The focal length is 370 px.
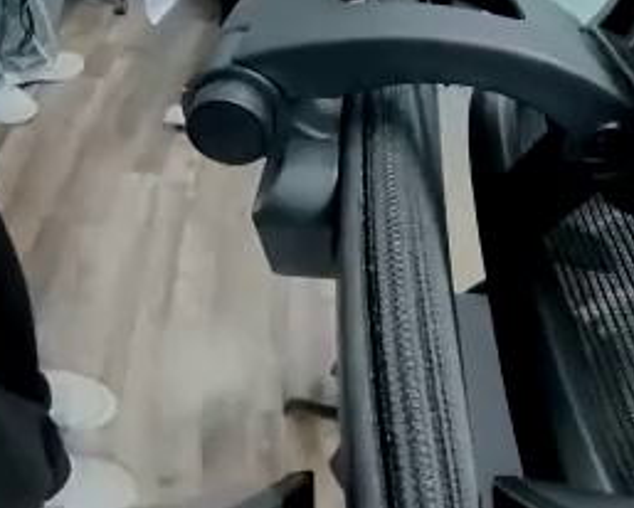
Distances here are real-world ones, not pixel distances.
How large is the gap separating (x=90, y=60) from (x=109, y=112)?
283 mm

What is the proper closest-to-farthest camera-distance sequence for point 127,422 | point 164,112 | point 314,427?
point 127,422
point 314,427
point 164,112

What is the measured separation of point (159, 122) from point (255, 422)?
916mm

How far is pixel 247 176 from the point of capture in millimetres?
1140

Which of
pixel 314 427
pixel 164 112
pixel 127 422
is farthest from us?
pixel 164 112

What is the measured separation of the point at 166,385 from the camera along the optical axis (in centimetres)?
78.7

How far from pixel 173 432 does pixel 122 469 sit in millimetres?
131

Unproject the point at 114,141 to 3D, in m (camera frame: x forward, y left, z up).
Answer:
(1.052, 0.593, 0.326)

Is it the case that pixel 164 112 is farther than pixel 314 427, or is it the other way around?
pixel 164 112

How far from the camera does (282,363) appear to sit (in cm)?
89.5

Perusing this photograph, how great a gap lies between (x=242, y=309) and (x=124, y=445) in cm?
40.4

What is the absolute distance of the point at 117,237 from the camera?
91.8 cm

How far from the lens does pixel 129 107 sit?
44.39 inches

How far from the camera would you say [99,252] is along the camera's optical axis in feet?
2.911

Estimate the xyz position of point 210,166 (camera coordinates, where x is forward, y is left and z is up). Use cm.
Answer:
(111.1, 31.6, 25.8)

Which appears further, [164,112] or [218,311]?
[164,112]

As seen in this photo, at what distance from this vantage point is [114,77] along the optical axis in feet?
3.838

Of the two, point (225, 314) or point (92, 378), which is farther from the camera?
point (225, 314)

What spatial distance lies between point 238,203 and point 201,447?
2.112 feet

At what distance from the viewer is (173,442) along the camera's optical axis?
73.4 cm

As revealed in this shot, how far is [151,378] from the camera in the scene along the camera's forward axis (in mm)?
785

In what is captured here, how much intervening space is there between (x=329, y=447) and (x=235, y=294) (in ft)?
1.437

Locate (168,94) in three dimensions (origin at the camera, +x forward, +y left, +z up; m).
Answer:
(1.202, 0.499, 0.522)
